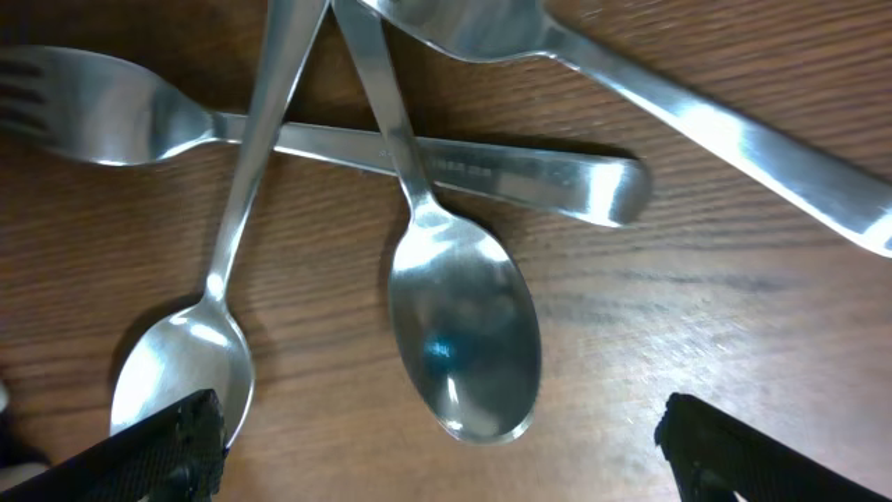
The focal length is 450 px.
To spot the fork located at (88, 105) near the end of an edge-to-edge sweep of the photo, should the sweep begin at the right or left edge? -> right
In OpenGL-style texture coordinates with v = 0 at the bottom of the image, which has the smaller v, the fork located at (88, 105) or the spoon located at (463, 314)? -> the spoon
Does a push to the left in the image carry the fork located at (88, 105) toward or away from the spoon located at (463, 314)? -> away from
